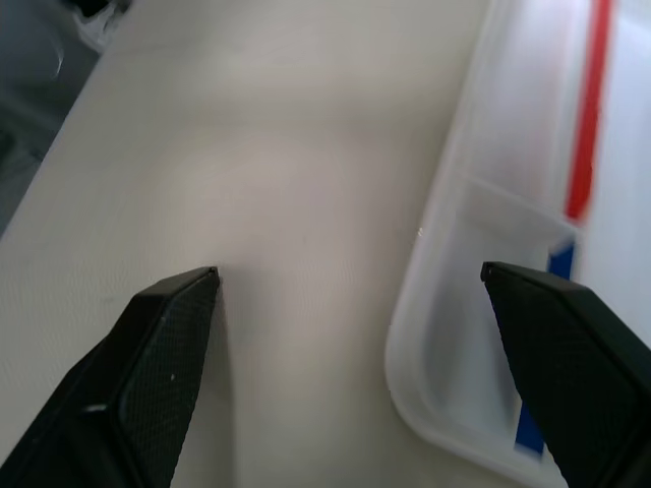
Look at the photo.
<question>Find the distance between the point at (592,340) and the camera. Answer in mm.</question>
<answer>63</answer>
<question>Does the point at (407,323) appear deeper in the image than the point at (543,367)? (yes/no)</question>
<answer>Yes.</answer>
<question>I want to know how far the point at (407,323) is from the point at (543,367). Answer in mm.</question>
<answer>33</answer>
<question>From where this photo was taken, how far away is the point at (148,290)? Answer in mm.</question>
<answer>77</answer>
